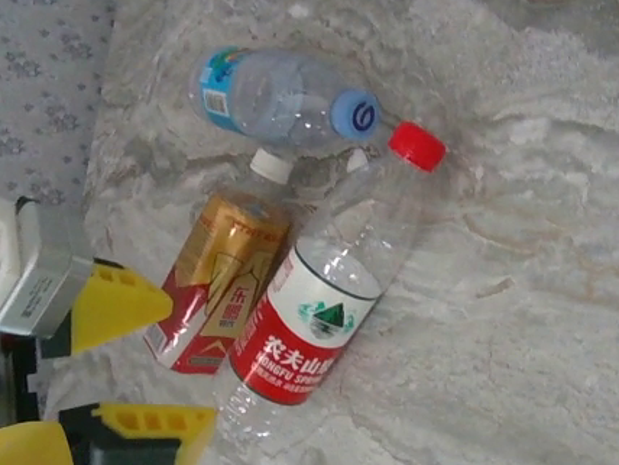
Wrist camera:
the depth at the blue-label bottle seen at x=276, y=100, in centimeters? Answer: 40.8 centimeters
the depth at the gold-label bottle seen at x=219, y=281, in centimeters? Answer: 42.1 centimeters
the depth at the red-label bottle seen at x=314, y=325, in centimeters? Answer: 34.0 centimeters
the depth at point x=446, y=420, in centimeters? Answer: 31.8 centimeters
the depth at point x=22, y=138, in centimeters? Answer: 81.0 centimeters
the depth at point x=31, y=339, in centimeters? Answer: 26.7 centimeters
